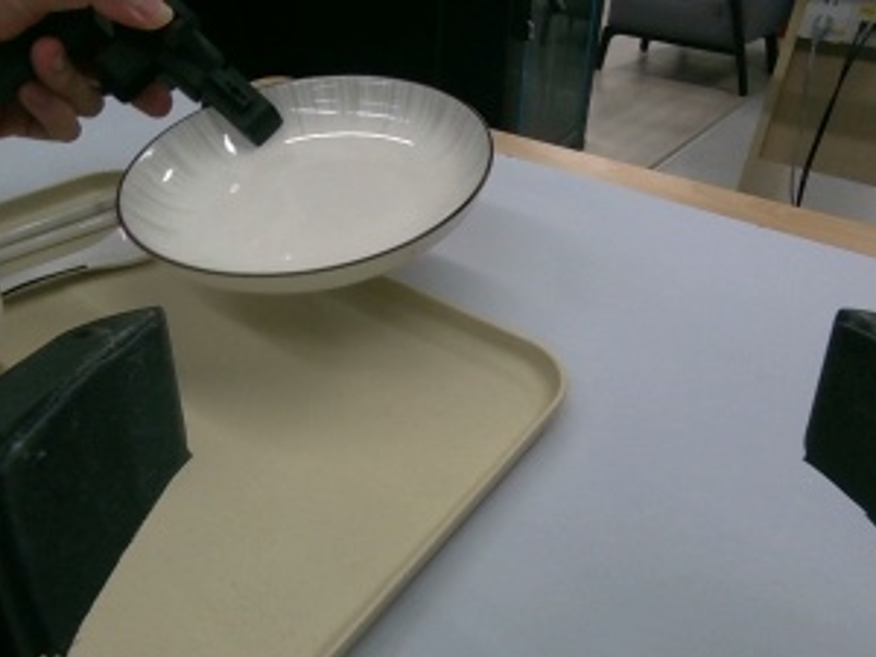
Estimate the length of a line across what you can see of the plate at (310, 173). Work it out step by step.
Real size ≈ 18.2 cm
Edges: (124, 183), (486, 183)
Size in the image = 486 − 124 = 362 px
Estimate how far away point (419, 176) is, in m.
0.35
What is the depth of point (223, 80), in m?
0.34
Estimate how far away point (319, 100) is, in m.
0.38
